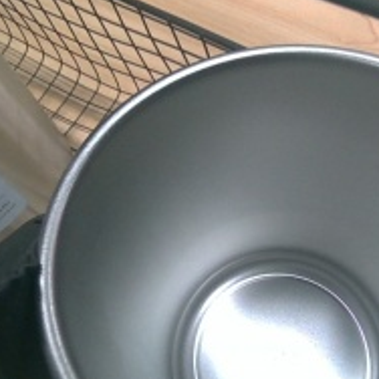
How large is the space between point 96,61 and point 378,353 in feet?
0.699

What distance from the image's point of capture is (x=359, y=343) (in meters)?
0.099

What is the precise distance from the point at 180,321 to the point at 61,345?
1.74 inches

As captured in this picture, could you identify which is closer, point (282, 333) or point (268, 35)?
point (282, 333)

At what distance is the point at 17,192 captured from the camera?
0.174 meters

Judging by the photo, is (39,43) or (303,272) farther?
(39,43)

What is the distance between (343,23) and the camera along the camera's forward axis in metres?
0.237

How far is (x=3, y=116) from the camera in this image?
15.9 cm

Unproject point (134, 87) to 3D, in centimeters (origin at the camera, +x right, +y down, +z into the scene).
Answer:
(-2.8, -5.4, 24.1)

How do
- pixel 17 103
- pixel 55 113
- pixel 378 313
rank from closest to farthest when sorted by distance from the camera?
pixel 378 313 < pixel 17 103 < pixel 55 113

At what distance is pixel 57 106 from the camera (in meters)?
0.243

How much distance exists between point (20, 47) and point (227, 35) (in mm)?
117

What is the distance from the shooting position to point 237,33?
9.69 inches

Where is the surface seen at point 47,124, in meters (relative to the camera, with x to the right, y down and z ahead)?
(-0.058, -0.027, 0.192)

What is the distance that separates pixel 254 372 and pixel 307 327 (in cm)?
1.7

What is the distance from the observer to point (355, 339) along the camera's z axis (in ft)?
0.329

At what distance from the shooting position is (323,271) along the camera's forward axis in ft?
0.352

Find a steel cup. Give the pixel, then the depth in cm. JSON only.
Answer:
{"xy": [309, 261], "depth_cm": 10.8}
